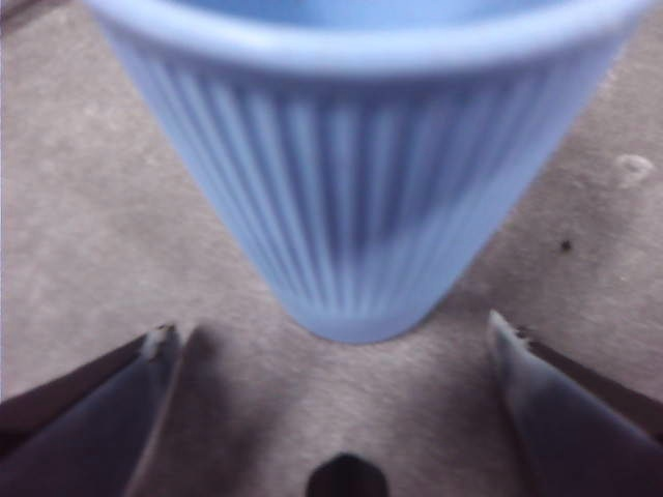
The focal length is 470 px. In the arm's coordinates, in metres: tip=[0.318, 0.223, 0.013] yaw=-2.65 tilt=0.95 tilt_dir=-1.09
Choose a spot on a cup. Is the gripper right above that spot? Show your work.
Cup: at (363, 186)
Spot straight below the gripper: (339, 337)
Error right in the picture: about 0.001 m
Error up in the picture: about -0.017 m (measured parallel to the ground, though from here the point appears above the landing spot)
Picture right, in the arm's axes = (cos(yaw), sin(yaw)) = (cos(-2.65), sin(-2.65)) = (-0.882, -0.472)
Picture up, in the arm's axes = (-sin(yaw), cos(yaw)) = (0.472, -0.882)
Move = error right * picture right + error up * picture up = 0.001 * (-0.882, -0.472) + (-0.017) * (0.472, -0.882) = (-0.009, 0.015) m
Goal = tip + move = (0.318, 0.223) + (-0.009, 0.015) = (0.309, 0.238) m
Distance to move = sqrt((-0.009)^2 + 0.015^2) = 0.017 m
Lined up (within 0.02 m)? 0.017 < 0.02, so yes
